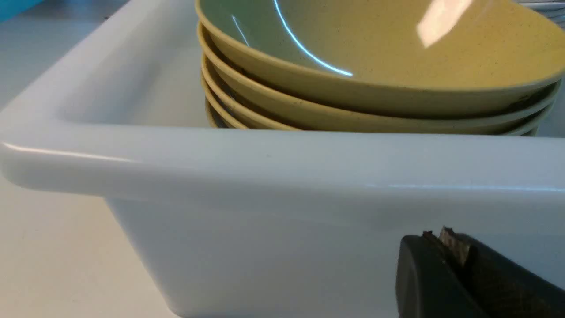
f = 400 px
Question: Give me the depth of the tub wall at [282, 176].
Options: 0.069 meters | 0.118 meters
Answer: 0.118 meters

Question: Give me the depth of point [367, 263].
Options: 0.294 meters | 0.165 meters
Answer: 0.165 meters

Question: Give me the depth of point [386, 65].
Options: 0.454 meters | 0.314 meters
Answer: 0.314 meters

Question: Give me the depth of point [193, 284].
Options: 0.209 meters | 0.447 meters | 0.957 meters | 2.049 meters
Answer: 0.209 meters

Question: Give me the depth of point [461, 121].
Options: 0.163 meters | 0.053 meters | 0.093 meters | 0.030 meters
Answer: 0.163 meters

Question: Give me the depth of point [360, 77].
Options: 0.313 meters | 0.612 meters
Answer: 0.313 meters

